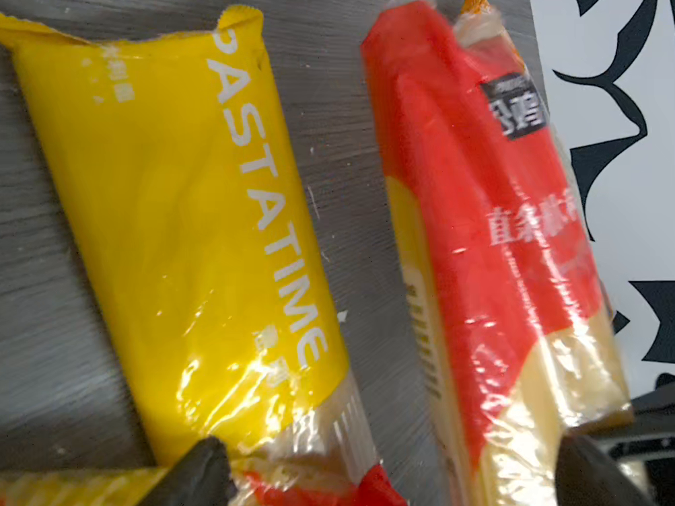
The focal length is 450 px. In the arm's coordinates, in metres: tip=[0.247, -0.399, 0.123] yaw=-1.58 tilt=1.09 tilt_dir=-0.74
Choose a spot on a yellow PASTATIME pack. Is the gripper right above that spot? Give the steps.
Yellow PASTATIME pack: pixel (182, 211)
Spot straight below the gripper: (174, 418)
Offset right in the image ≈ -0.009 m
Offset up in the image ≈ 0.063 m
Image right, in the arm's axes = (cos(yaw), sin(yaw)) = (cos(-1.58), sin(-1.58)) = (-0.009, -1.000)
Image up, in the arm's axes = (-sin(yaw), cos(yaw)) = (1.000, -0.009)
Move = offset right × image right + offset up × image up = -0.009 × (-0.009, -1.000) + 0.063 × (1.000, -0.009) = (0.063, 0.008) m
Goal = tip + move = (0.247, -0.399) + (0.063, 0.008) = (0.310, -0.391) m
Length of the move = √(0.063² + 0.008²) = 0.064 m
Lined up (within 0.02 m)? 0.064 ≥ 0.02, so no
